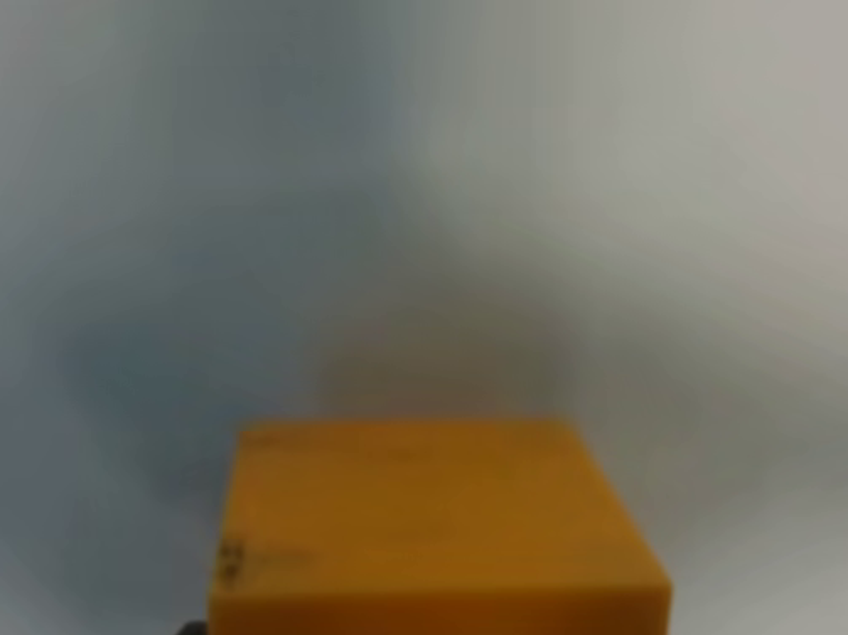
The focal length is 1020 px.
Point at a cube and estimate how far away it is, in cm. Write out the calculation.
Position in the image: (439, 608)
Endpoints: (209, 614), (668, 614)
Apparent size = 668 - 209 = 459 px
True size ≈ 4.2 cm
Distance = focal length × true size / apparent size = 1020 × 4.2 / 459 = 9.3 cm
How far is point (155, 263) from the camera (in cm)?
13.3
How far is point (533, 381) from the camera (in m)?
0.14
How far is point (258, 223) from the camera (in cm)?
13.2
